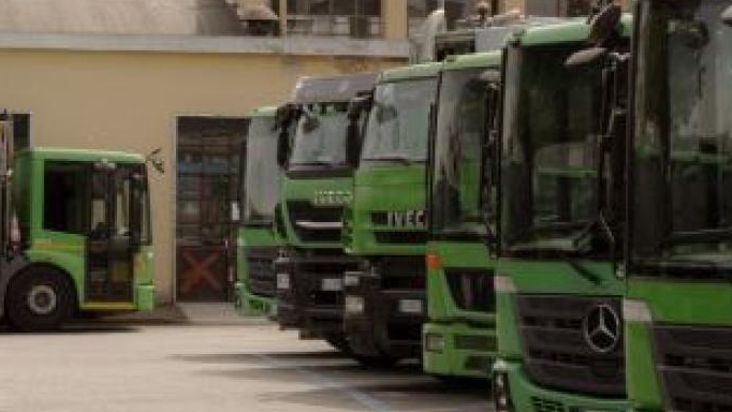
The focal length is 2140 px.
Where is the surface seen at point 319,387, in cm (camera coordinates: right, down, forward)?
(-45, 177, 2075)

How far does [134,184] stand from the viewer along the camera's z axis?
33936mm

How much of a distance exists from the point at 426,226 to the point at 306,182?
17.6ft

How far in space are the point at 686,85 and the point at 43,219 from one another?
24450mm

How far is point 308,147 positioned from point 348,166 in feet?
3.11

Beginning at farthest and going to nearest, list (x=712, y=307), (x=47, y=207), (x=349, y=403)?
(x=47, y=207) > (x=349, y=403) > (x=712, y=307)

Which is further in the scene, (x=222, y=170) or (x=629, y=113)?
(x=222, y=170)

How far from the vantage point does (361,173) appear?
2099 centimetres

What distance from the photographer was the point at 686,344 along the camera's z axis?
376 inches

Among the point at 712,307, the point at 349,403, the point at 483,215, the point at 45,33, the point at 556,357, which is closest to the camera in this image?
the point at 712,307

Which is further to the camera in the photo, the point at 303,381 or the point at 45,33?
the point at 45,33

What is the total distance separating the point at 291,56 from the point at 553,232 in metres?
28.1

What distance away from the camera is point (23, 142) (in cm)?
4020

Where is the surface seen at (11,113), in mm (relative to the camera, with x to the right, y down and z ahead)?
(-6638, -1742, 39795)

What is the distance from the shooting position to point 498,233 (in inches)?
547

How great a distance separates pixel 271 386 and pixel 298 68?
21.1m

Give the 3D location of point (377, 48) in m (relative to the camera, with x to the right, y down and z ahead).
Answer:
(0.22, -3.07, 41.88)

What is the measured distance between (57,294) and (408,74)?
14029 mm

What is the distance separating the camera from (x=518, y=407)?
43.4ft

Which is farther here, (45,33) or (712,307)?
(45,33)

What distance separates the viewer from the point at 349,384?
21222 millimetres

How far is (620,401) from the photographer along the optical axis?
1250 centimetres

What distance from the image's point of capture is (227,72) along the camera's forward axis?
41068 millimetres
